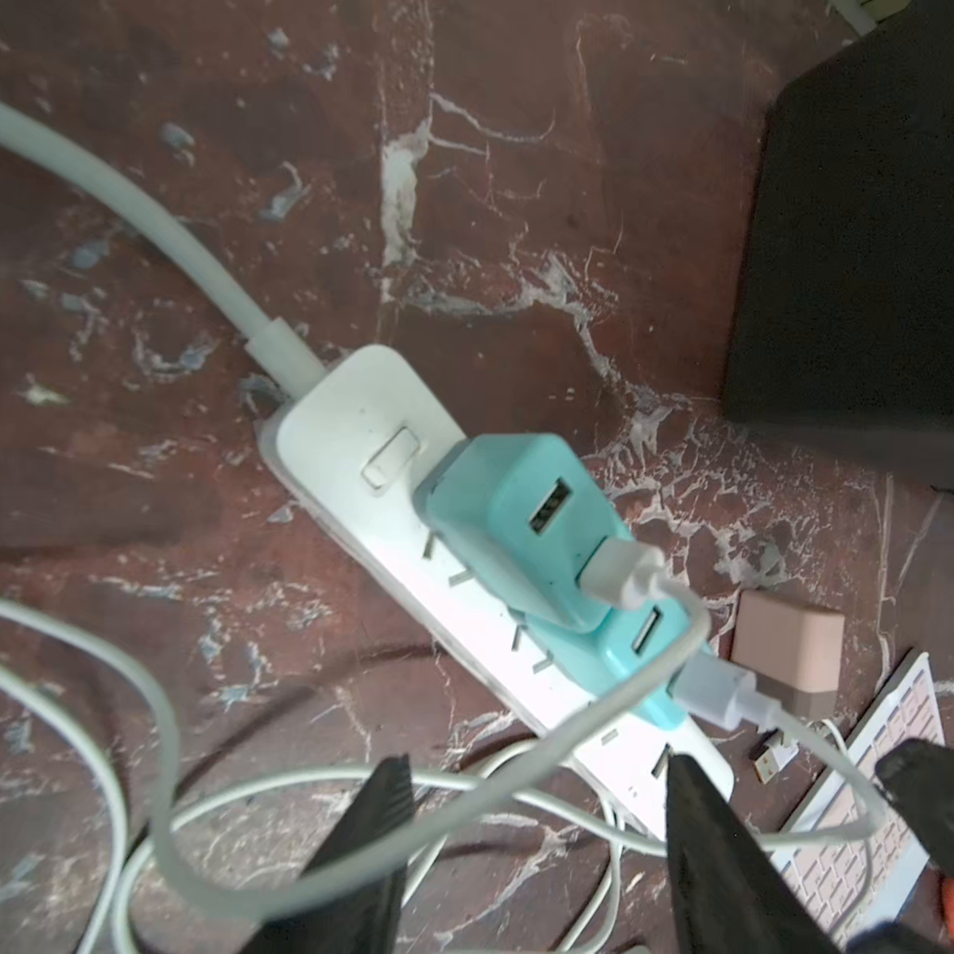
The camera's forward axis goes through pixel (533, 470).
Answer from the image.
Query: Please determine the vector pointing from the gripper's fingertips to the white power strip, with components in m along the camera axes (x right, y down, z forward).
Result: (-0.047, -0.061, 0.040)
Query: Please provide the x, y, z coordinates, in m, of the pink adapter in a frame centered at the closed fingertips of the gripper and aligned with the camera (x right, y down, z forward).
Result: (0.109, 0.022, 0.137)
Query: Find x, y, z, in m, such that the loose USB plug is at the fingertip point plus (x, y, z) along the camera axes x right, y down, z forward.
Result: (0.122, 0.085, 0.179)
